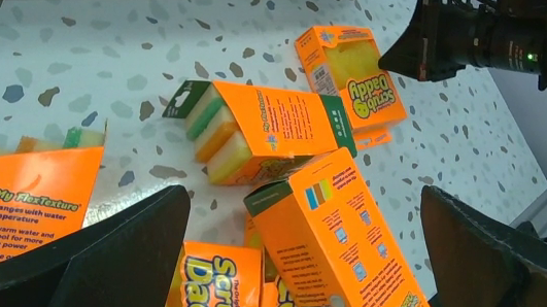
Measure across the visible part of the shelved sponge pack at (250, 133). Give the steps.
Physical span ≈ 15.3 cm
Opposite edges: (187, 131), (352, 137)
Apparent span = √((352 - 187)² + (137 - 131)²) = 165 px
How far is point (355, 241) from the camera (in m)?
0.297
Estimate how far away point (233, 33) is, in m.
0.452
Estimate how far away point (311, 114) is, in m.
0.374
